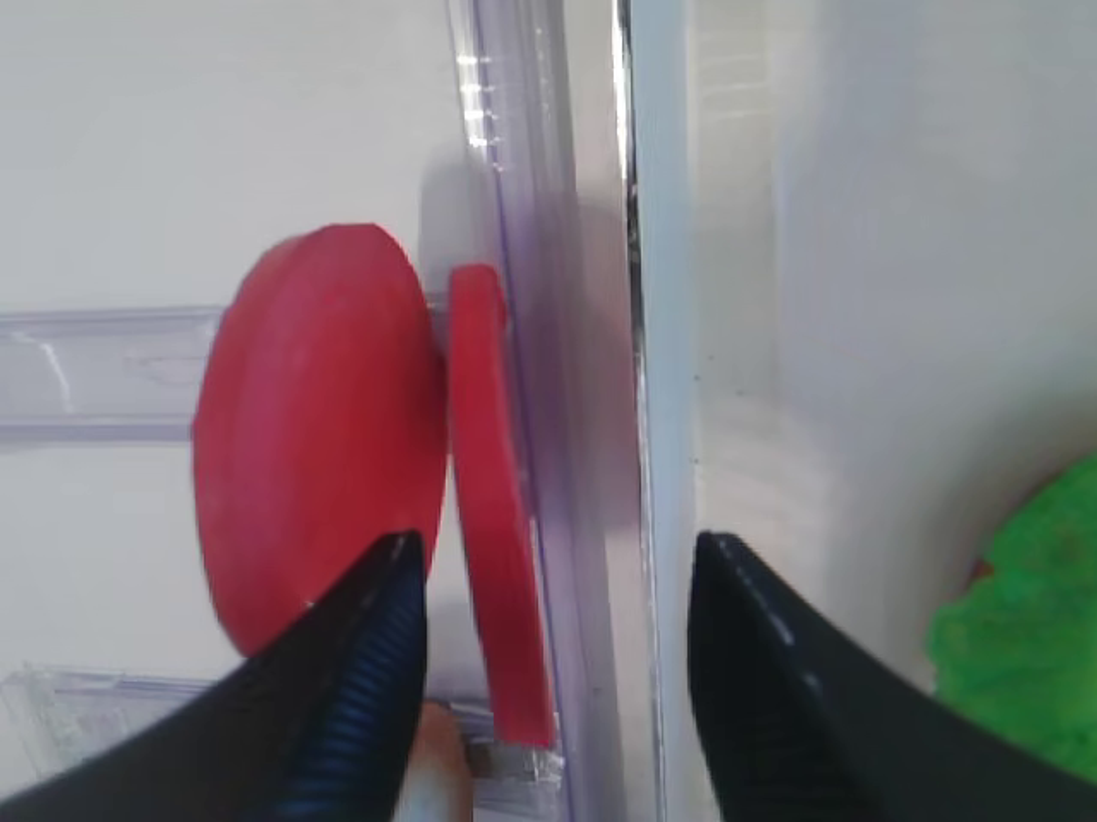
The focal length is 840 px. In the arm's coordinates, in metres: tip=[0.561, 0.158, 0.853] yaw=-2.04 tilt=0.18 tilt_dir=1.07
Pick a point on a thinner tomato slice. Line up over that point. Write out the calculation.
Thinner tomato slice: at (497, 564)
Going straight down, the gripper lands at: (557, 566)
Gap right in the picture ≈ -0.008 m
Gap up in the picture ≈ 0.002 m
Picture right, in the arm's axes = (cos(yaw), sin(yaw)) = (cos(-2.04), sin(-2.04)) = (-0.452, -0.892)
Picture up, in the arm's axes = (-sin(yaw), cos(yaw)) = (0.892, -0.452)
Move = gap right × picture right + gap up × picture up = -0.008 × (-0.452, -0.892) + 0.002 × (0.892, -0.452) = (0.005, 0.006) m
Goal = tip + move = (0.561, 0.158) + (0.005, 0.006) = (0.566, 0.164) m
Length of the move = √(0.005² + 0.006²) = 0.008 m
Lined up to begin with (within 0.02 m)? 0.008 < 0.02, so yes
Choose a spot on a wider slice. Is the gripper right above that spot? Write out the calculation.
Wider slice: at (319, 463)
Going straight down, the gripper lands at: (557, 566)
Gap right in the picture ≈ -0.038 m
Gap up in the picture ≈ 0.010 m
Picture right, in the arm's axes = (cos(yaw), sin(yaw)) = (cos(-2.04), sin(-2.04)) = (-0.452, -0.892)
Picture up, in the arm's axes = (-sin(yaw), cos(yaw)) = (0.892, -0.452)
Move = gap right × picture right + gap up × picture up = -0.038 × (-0.452, -0.892) + 0.010 × (0.892, -0.452) = (0.026, 0.029) m
Goal = tip + move = (0.561, 0.158) + (0.026, 0.029) = (0.587, 0.187) m
Length of the move = √(0.026² + 0.029²) = 0.039 m
Lined up (within 0.02 m)? 0.039 ≥ 0.02, so no
